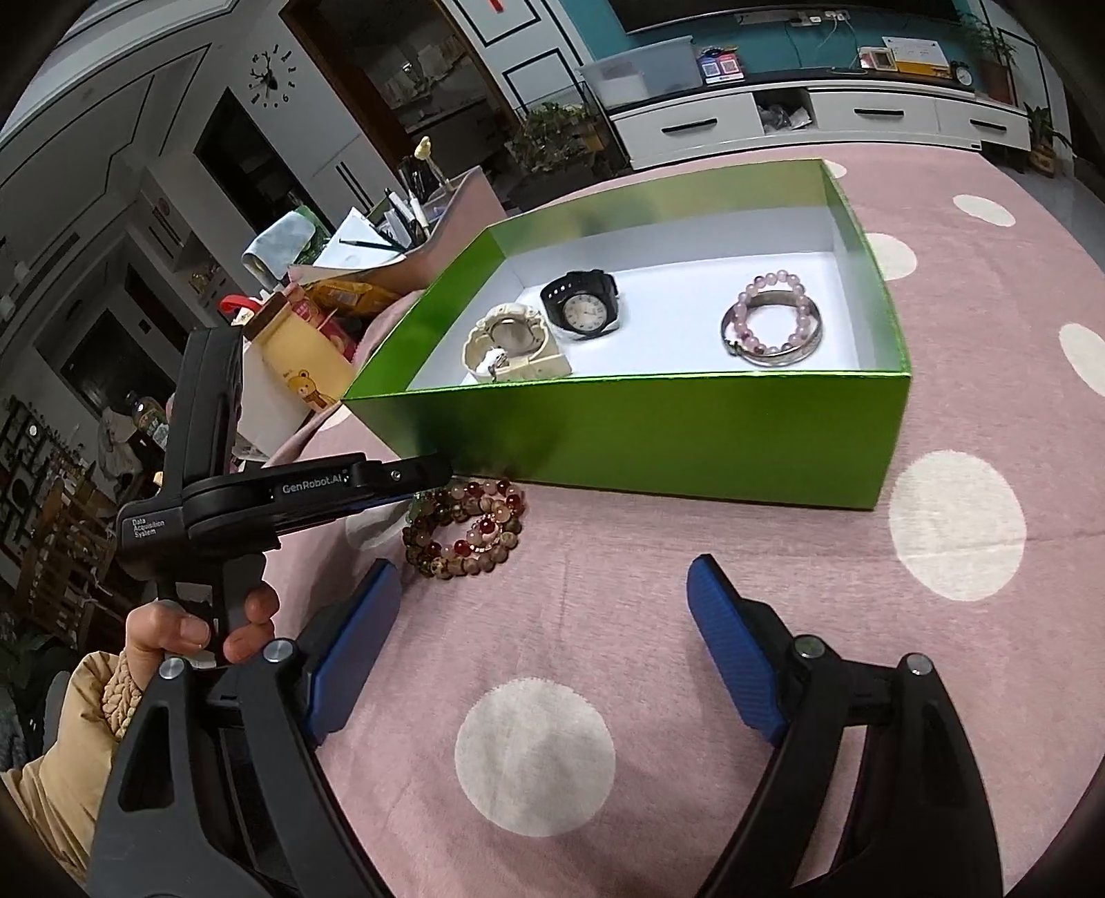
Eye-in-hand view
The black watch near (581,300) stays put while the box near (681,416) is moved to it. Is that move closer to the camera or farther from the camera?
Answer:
farther
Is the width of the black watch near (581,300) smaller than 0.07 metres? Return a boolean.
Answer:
true
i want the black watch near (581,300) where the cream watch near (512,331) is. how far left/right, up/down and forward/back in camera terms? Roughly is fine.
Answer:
0.05 metres left, 0.01 metres down and 0.02 metres forward
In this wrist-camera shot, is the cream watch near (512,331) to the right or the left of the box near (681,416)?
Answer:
left
